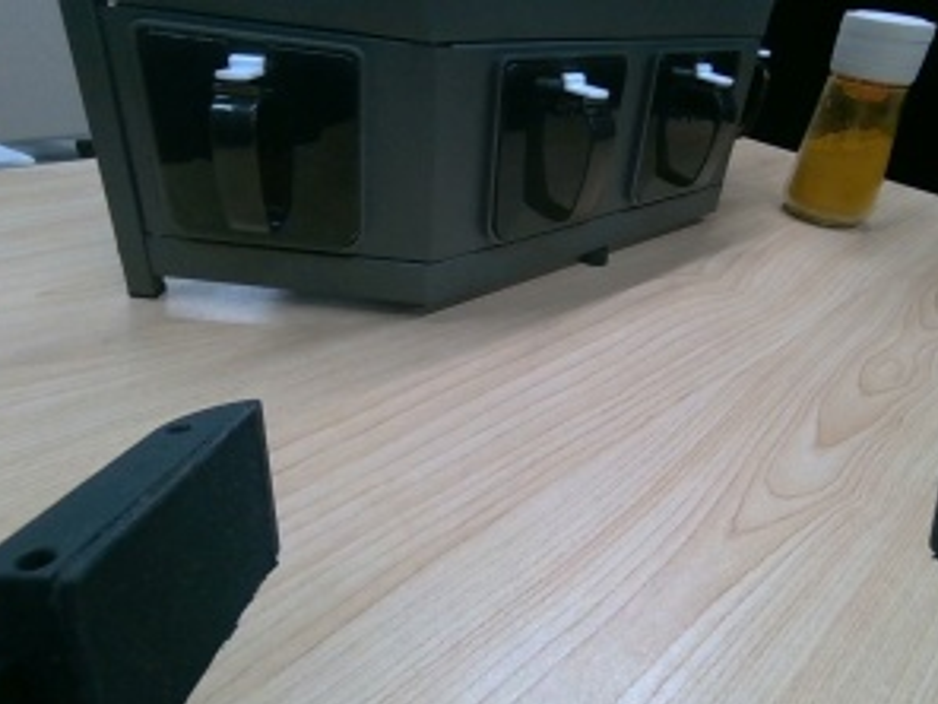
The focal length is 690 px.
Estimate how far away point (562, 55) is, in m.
0.32
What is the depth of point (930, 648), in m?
0.20
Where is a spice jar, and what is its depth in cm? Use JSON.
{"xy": [857, 115], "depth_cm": 49.2}
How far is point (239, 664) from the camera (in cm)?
17.3
